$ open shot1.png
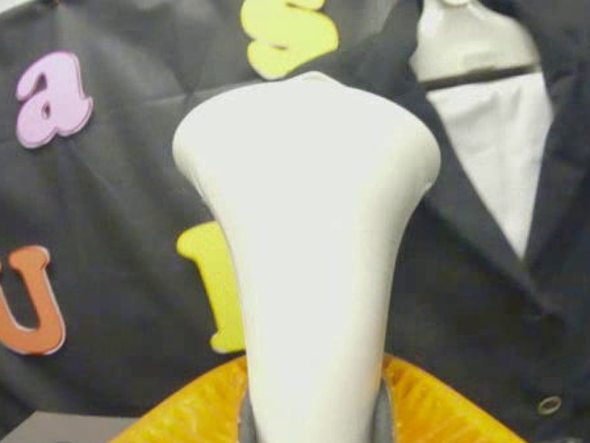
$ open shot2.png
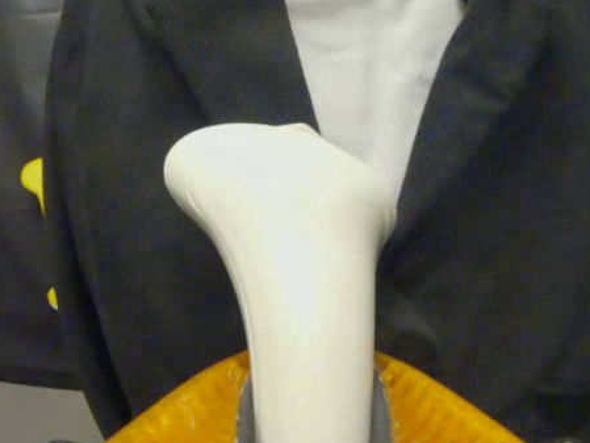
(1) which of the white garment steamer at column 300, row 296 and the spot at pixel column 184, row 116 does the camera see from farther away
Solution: The spot at pixel column 184, row 116
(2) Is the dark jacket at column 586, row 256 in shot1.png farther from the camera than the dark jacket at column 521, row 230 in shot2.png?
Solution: Yes
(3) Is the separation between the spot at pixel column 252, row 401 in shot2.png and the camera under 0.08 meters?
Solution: No
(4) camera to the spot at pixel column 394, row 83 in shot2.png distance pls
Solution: 0.203 meters
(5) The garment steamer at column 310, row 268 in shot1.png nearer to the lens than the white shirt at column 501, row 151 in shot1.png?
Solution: Yes
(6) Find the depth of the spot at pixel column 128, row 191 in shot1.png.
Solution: 0.810 meters
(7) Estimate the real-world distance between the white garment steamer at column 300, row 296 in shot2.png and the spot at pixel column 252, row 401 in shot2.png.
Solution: 0.038 meters
